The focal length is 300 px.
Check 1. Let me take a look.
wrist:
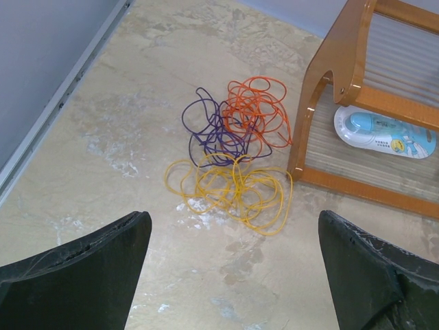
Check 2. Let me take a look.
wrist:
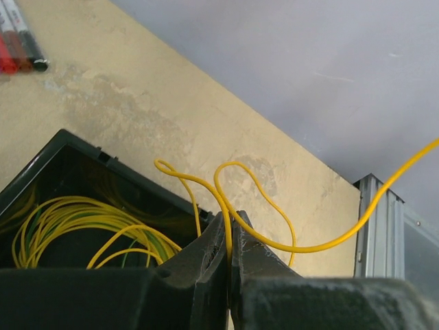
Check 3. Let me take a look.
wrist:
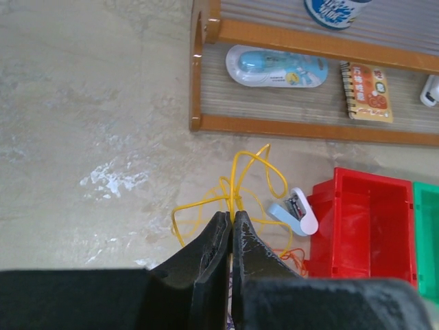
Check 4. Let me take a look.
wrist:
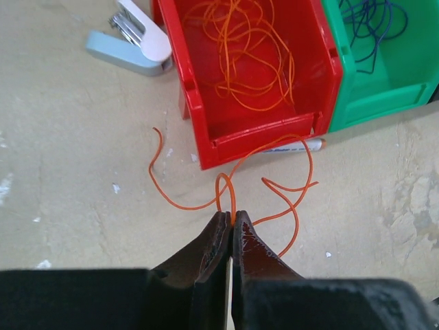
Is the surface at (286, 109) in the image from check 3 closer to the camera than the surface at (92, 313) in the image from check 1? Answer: no
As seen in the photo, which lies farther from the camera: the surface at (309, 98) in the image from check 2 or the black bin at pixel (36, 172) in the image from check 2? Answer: the surface at (309, 98) in the image from check 2
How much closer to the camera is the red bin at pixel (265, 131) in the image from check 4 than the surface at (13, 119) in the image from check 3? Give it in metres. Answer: 0.138 m
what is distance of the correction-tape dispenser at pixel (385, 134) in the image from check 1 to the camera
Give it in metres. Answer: 0.409 m
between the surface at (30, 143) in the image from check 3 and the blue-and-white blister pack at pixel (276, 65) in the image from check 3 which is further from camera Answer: the blue-and-white blister pack at pixel (276, 65) in the image from check 3
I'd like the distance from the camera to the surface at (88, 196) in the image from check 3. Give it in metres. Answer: 0.372 m
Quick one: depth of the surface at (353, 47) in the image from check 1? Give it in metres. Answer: 0.272 m
